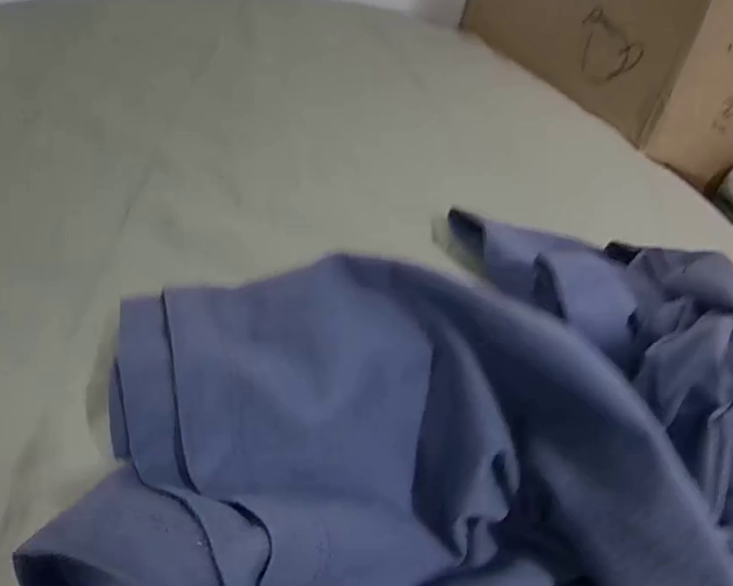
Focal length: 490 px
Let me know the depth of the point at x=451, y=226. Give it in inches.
11.9 in
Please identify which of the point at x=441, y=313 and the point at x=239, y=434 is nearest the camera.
The point at x=239, y=434
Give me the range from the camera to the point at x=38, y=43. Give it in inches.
17.9 in
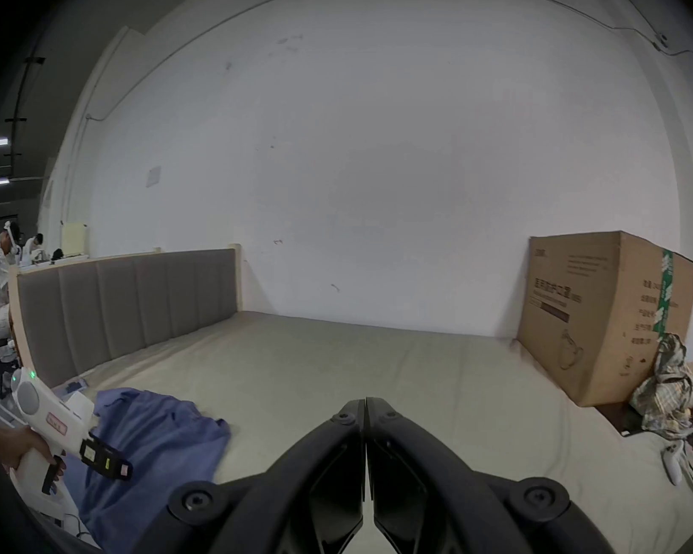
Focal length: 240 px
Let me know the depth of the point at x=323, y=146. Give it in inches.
44.9 in
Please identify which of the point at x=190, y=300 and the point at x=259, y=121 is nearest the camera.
The point at x=190, y=300
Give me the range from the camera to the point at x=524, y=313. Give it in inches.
35.8 in
